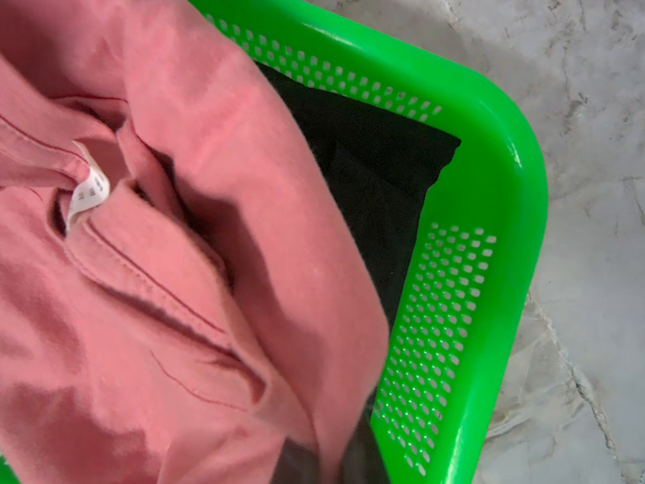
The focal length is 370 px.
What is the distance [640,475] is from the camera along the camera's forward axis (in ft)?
0.985

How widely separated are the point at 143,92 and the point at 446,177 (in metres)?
0.176

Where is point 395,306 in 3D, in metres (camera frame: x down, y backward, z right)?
(0.040, -0.254, 0.050)

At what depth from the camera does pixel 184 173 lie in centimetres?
12.4

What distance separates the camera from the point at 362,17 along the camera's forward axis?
0.274m

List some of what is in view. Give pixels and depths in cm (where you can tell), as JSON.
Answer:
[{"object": "pink shirt", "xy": [131, 349]}, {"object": "white neck tag", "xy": [89, 192], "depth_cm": 14.0}]

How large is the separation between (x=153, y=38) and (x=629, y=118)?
1.143 feet

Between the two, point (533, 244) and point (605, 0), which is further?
point (605, 0)

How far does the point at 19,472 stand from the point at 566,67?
40.6 cm

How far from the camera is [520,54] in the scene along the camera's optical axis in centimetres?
28.1

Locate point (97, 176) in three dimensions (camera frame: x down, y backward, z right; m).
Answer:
(-0.023, -0.140, -0.084)

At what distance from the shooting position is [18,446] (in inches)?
6.38

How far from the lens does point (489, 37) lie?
27.9cm

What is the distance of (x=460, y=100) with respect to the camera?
19.0 centimetres

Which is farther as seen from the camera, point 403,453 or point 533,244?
point 403,453

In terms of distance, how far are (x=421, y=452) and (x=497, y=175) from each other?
14.9 cm

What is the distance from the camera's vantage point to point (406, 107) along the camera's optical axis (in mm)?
209

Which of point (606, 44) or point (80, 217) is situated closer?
point (80, 217)
